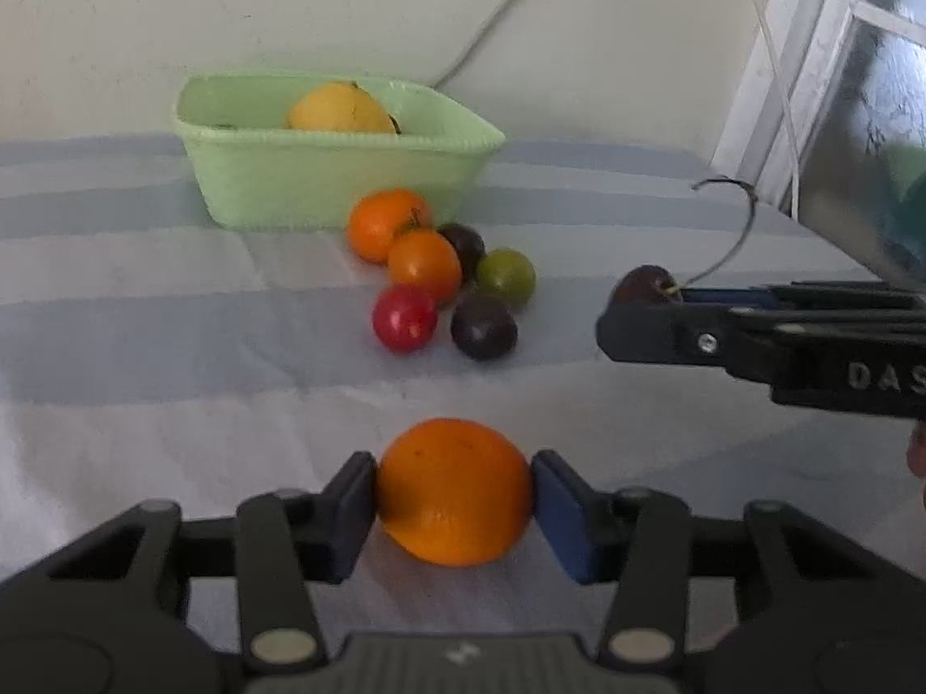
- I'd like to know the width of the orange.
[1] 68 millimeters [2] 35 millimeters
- [2] 35 millimeters
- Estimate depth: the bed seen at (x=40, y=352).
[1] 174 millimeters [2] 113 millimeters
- [1] 174 millimeters
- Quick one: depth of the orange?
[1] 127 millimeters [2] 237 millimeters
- [1] 127 millimeters
